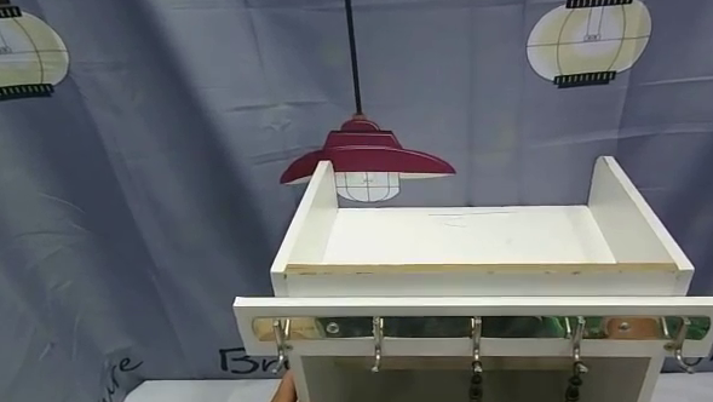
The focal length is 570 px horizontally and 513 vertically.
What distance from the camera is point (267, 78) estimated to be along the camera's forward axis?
0.629 meters

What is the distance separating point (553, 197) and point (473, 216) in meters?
0.099

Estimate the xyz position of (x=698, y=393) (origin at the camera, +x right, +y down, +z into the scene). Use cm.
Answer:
(49.3, 30.6, 76.0)

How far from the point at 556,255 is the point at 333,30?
33.8 centimetres

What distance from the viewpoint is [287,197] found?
2.247 ft

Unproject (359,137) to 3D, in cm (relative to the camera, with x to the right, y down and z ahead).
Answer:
(0.4, -7.7, 65.9)

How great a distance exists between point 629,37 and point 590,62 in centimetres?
4.3

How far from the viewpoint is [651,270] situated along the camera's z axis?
1.352ft

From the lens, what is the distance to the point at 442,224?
666 millimetres

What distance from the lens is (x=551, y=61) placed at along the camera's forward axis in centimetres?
59.0

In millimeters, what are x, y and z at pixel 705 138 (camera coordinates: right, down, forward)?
(385, -77, 618)

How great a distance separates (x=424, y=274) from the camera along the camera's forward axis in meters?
0.439

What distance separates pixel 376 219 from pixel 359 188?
47 millimetres

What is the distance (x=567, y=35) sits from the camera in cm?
57.7

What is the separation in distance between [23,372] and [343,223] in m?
0.386

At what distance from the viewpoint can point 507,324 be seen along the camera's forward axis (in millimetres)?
436

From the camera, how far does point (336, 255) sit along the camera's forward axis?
0.615 metres

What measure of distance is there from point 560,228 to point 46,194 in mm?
590
